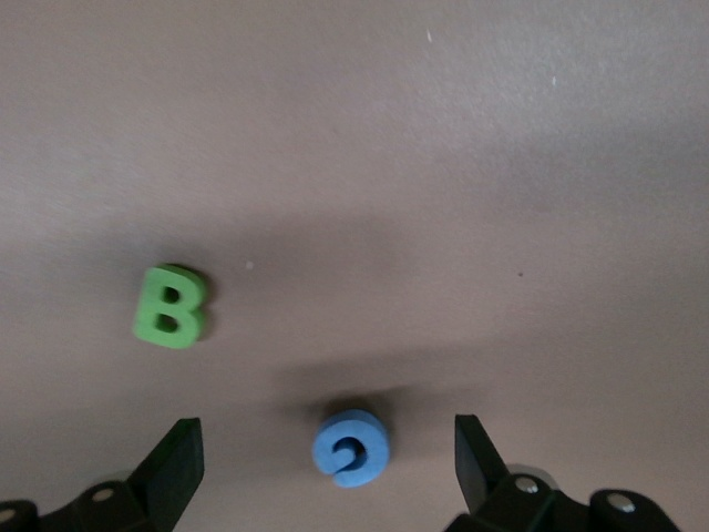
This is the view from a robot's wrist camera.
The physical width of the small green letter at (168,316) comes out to 24 mm.
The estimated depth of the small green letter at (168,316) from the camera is 176 mm.
